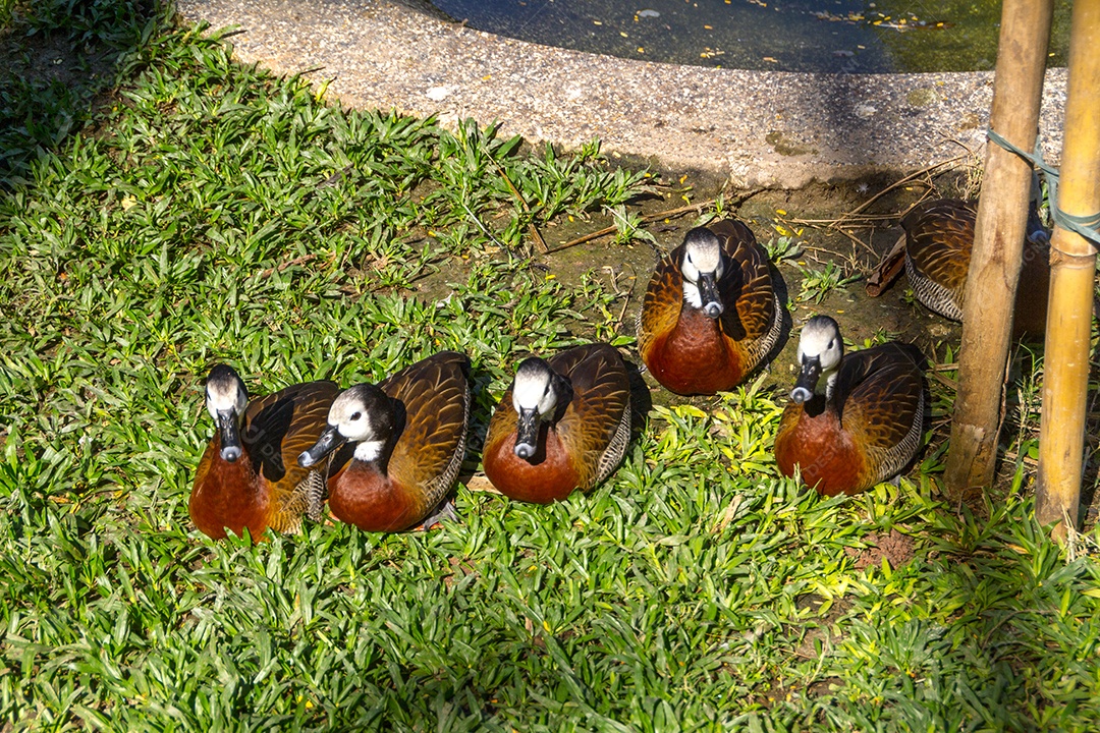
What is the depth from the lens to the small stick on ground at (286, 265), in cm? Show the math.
Edges: (260, 275), (315, 254)
Real size across the line of sight ≈ 31.1 cm
Size in pixels = √((315 − 260)² + (275 − 254)²) = 59 px
Focal length ≈ 1060 px
Distance from the camera = focal length × real size ÷ size in pixels = 1060 × 31.1 ÷ 59 = 558.7 cm
